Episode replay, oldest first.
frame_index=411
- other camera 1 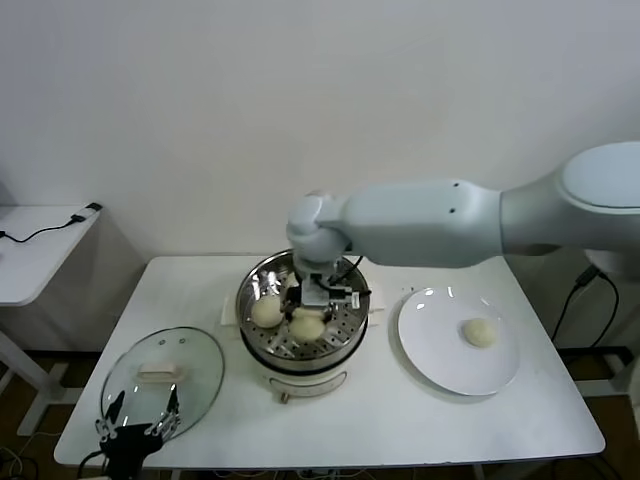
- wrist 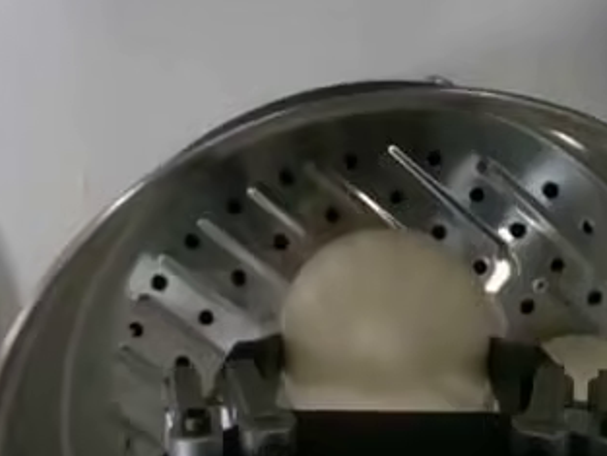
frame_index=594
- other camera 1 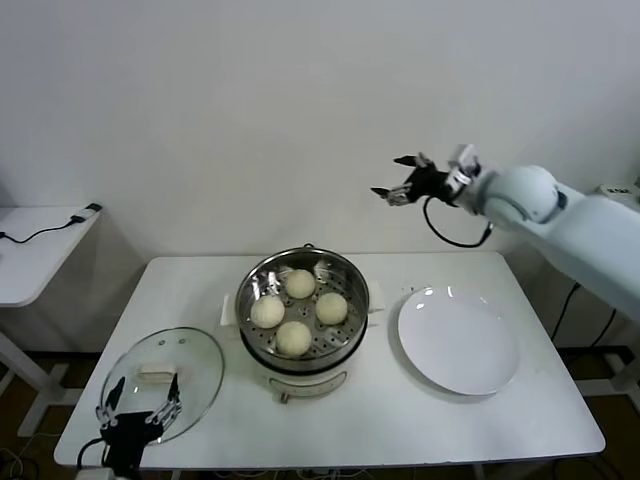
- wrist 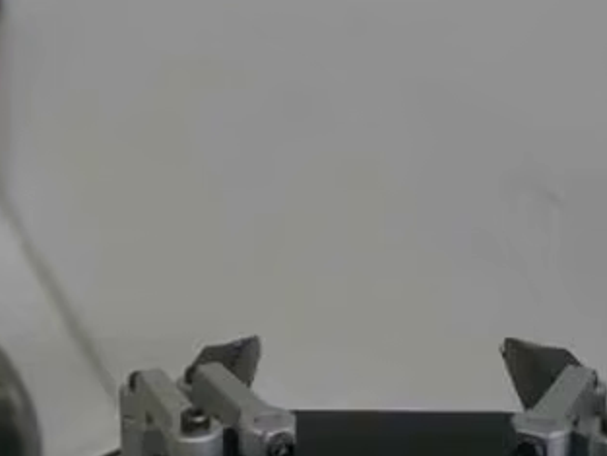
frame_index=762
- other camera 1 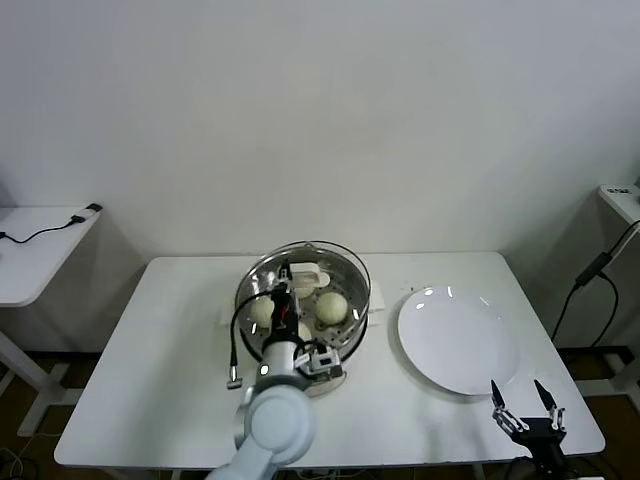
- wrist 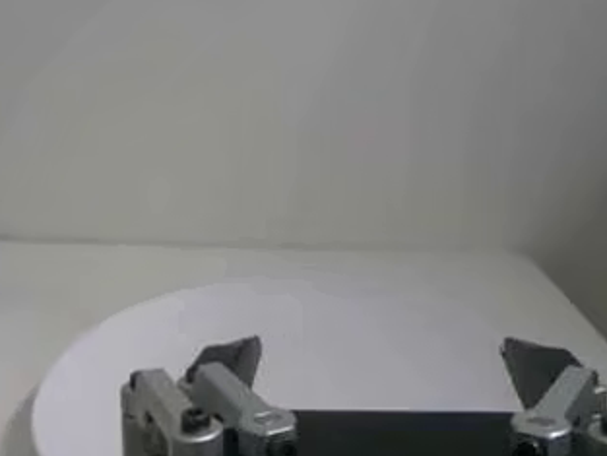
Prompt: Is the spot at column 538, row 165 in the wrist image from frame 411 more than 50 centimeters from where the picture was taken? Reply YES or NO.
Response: NO

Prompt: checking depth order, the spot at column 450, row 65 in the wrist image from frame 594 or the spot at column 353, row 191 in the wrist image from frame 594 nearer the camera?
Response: The spot at column 450, row 65 in the wrist image from frame 594

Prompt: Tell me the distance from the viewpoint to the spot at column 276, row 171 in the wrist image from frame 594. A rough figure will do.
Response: 50 centimeters

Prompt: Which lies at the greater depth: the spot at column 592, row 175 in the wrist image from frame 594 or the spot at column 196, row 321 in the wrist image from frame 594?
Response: The spot at column 196, row 321 in the wrist image from frame 594

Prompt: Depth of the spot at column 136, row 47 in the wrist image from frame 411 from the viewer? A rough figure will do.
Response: 39 centimeters

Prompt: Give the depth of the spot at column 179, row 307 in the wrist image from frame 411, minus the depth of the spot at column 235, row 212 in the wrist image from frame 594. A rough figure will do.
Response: -27 centimeters

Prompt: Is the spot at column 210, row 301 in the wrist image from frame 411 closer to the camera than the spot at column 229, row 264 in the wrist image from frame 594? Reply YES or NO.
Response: YES

